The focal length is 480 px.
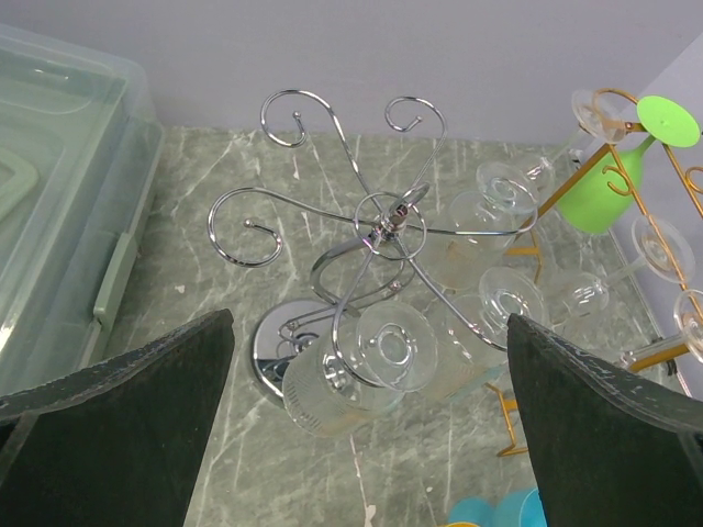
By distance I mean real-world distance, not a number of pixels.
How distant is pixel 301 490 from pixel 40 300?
13.17 inches

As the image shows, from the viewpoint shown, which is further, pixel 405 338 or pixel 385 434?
pixel 385 434

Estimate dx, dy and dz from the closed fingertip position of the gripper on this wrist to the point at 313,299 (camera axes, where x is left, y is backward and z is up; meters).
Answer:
(0.055, -0.494, -0.030)

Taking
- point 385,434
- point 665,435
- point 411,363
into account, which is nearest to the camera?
point 665,435

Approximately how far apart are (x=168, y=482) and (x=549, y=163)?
51.8cm

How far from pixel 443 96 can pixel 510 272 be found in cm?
54.5

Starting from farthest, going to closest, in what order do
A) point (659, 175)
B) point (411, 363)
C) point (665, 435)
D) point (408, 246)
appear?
point (659, 175) > point (408, 246) > point (411, 363) > point (665, 435)

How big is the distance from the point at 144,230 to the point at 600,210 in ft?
1.913

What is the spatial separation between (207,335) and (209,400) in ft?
0.060

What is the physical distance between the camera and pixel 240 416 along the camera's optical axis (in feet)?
1.844

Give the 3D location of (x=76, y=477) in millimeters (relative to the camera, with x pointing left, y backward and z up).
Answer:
(44, -78, -34)

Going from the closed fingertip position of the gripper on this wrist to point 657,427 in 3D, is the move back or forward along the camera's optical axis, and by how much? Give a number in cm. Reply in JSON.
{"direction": "back", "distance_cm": 8.6}

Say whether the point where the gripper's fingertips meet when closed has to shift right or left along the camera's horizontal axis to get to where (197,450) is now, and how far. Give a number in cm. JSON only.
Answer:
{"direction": "left", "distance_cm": 4.6}

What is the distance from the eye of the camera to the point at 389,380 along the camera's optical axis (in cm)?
27.2

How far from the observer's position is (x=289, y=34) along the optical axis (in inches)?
25.22

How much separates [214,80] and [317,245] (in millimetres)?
273

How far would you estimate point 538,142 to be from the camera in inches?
37.70

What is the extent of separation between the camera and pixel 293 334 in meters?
0.612

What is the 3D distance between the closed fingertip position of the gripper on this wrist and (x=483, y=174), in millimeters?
260

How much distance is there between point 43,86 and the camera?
0.462m

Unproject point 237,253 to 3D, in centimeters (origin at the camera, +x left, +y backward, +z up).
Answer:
(15.4, -66.2, 1.4)

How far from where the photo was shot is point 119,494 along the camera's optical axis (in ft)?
0.295

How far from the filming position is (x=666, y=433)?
0.061 m

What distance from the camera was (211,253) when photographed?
651mm

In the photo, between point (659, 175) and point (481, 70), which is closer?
point (481, 70)

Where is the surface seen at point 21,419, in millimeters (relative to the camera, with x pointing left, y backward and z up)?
(46, -70, -22)

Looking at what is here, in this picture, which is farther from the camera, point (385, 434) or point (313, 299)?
point (313, 299)
